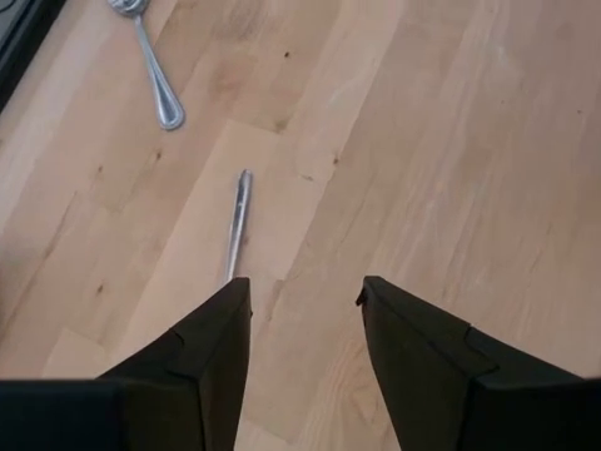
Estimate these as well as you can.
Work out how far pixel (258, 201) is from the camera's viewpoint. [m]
0.294 metres.

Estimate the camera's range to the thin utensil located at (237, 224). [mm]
290 millimetres.

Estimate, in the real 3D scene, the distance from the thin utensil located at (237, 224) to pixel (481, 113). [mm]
186 millimetres.

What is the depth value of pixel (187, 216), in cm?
29.8 centimetres.

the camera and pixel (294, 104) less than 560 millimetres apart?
Yes.

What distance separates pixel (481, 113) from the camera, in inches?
11.3 inches.

